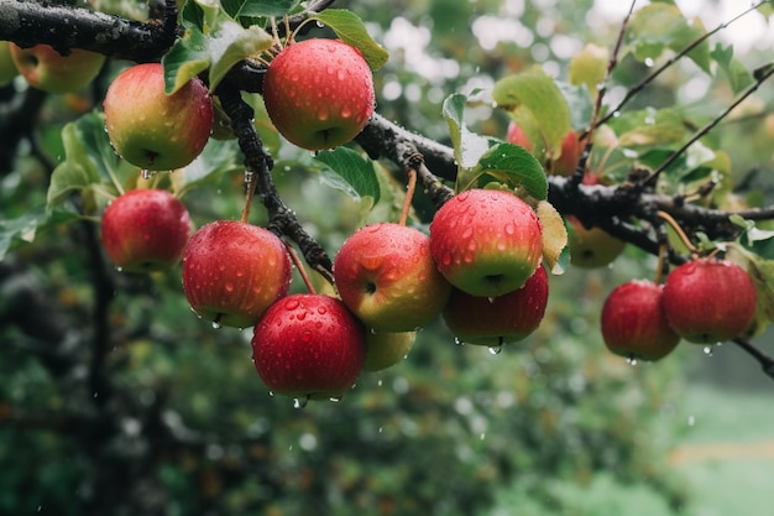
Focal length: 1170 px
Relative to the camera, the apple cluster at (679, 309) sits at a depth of 82 centimetres.
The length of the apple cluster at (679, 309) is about 11 centimetres.
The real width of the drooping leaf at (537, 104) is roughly 4 centimetres.
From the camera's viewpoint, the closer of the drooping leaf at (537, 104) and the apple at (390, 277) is the apple.
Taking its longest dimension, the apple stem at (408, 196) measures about 3 centimetres.
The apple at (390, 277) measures 7 centimetres across.
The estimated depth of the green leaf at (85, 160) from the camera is 93 centimetres.
